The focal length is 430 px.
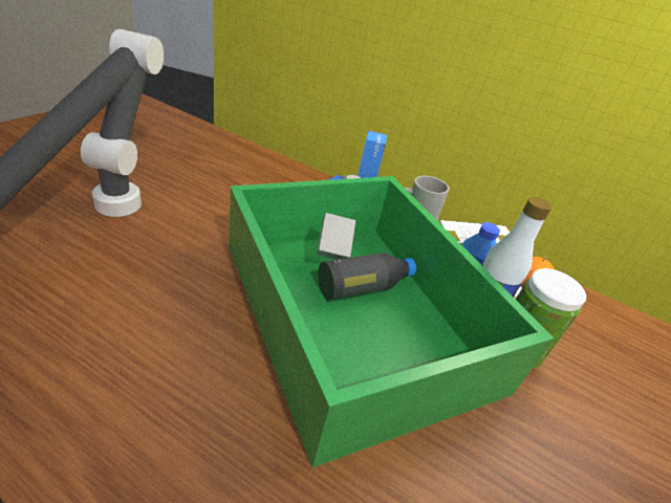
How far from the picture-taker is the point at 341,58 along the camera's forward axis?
119.8cm

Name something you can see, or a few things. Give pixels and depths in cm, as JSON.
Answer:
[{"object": "block", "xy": [336, 237], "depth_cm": 68.4}, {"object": "bottle", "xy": [362, 275], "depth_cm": 65.0}]

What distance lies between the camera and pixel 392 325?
65.0cm

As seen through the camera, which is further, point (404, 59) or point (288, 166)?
point (404, 59)

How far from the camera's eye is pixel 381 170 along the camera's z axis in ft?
4.264

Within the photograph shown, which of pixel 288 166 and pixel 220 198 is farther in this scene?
pixel 288 166

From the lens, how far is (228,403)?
506 mm

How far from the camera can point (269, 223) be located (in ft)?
2.377

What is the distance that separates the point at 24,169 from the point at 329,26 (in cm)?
87.9

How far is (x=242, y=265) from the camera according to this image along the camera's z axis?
65.5 cm

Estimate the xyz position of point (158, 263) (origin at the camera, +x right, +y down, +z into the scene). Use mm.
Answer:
(-280, 19, 674)

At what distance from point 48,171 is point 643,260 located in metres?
1.344

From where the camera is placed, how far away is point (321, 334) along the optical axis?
61.1 centimetres

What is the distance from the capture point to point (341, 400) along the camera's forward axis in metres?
0.398

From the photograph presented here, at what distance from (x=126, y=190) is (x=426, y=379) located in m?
0.602

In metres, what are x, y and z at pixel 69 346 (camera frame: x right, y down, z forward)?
(-0.332, 0.119, 0.531)

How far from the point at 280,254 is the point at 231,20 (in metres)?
0.956

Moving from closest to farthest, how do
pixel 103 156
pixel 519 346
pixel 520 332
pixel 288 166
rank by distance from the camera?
pixel 519 346, pixel 520 332, pixel 103 156, pixel 288 166
